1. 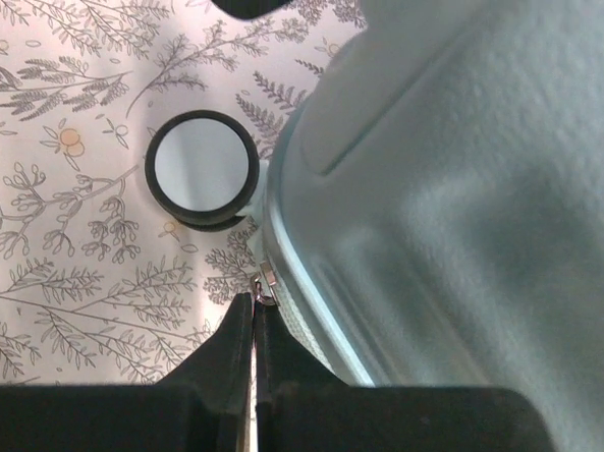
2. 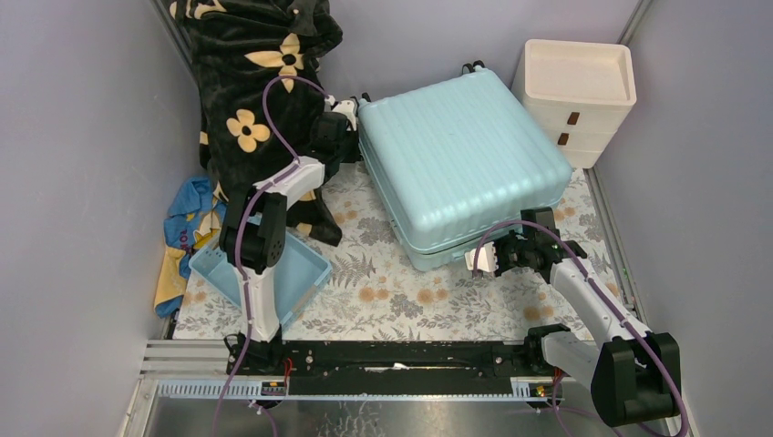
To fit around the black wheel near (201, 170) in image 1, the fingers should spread 5.5 cm.
